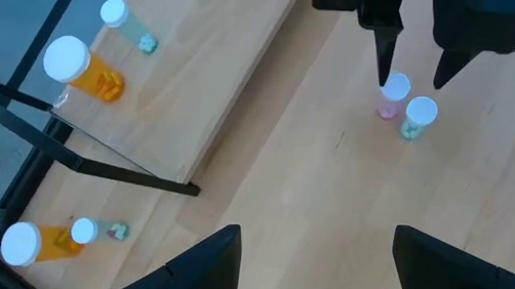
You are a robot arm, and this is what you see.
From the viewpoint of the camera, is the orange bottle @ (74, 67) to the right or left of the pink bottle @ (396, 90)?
left

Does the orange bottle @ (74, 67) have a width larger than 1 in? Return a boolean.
true

